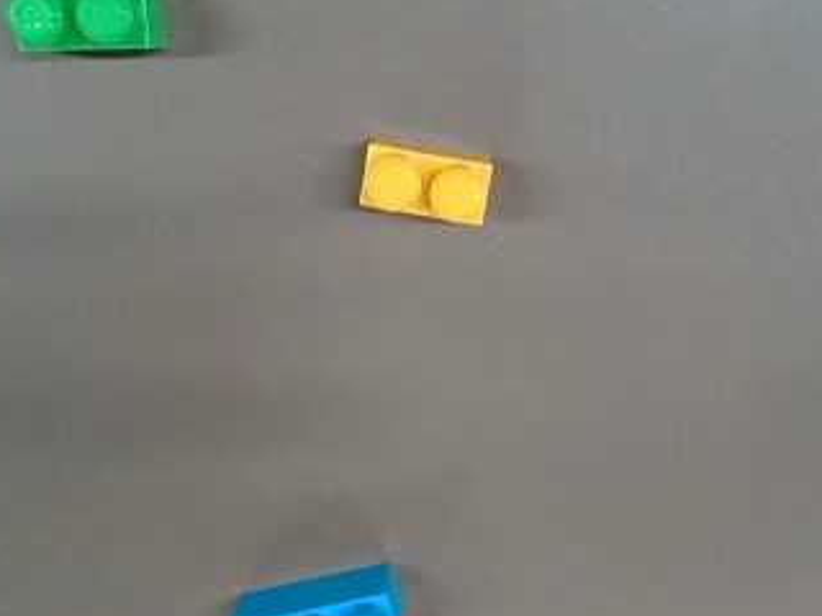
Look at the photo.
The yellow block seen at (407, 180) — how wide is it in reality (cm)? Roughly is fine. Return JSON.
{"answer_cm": 3}
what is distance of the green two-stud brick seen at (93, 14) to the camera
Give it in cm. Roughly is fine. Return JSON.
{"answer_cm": 45}
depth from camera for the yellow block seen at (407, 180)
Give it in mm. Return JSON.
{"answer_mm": 485}
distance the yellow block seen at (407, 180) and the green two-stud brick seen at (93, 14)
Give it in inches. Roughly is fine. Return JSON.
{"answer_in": 6}
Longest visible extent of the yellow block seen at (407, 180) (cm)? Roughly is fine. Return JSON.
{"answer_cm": 6}
